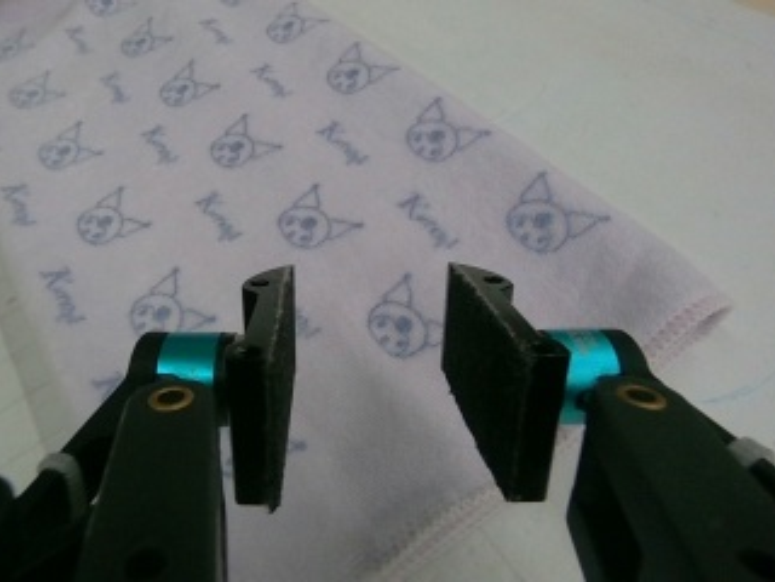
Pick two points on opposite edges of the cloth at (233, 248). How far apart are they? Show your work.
Physical span ~ 19.2 cm
Opposite edges: (71, 404), (414, 76)
Span in pixels = sqrt((414 - 71)**2 + (404 - 76)**2) = 475 px
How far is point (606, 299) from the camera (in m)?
0.167
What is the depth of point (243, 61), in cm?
26.6
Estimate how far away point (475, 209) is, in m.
0.199
